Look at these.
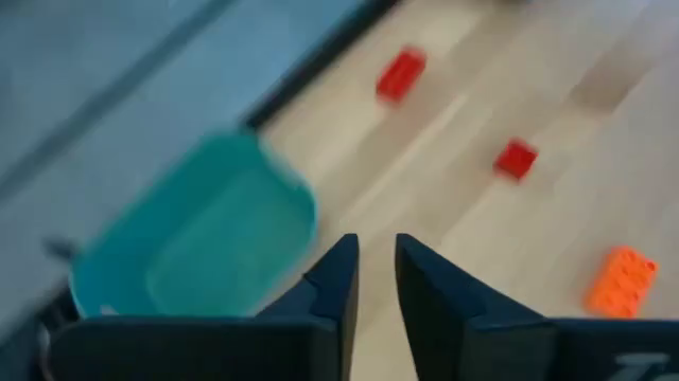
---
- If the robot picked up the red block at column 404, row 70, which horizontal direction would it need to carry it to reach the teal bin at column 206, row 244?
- Left.
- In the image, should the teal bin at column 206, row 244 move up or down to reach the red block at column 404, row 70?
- Up.
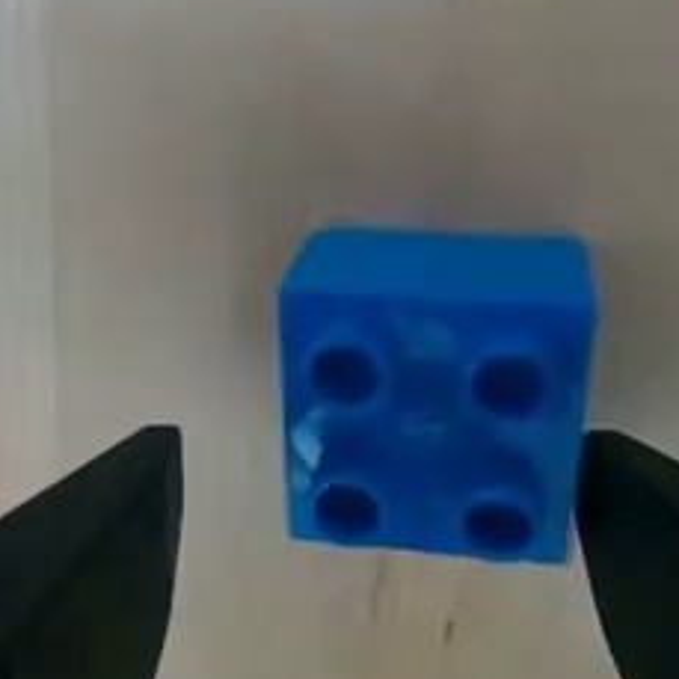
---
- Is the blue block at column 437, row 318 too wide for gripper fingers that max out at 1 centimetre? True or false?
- True.
